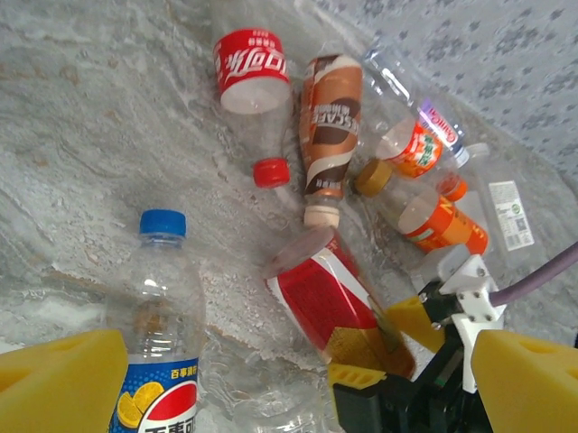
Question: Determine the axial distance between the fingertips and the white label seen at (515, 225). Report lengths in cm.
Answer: 32.3 centimeters

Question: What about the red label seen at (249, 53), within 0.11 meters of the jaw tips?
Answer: no

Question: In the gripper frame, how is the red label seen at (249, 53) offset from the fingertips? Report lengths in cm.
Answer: 4.0 centimeters to the left; 6.8 centimeters up; 24.6 centimeters forward

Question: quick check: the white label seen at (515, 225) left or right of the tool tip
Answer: right

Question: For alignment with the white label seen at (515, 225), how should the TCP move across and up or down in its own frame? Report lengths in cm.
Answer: 27.0 centimeters to the right; 12.6 centimeters down

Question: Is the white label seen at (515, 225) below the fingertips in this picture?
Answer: no

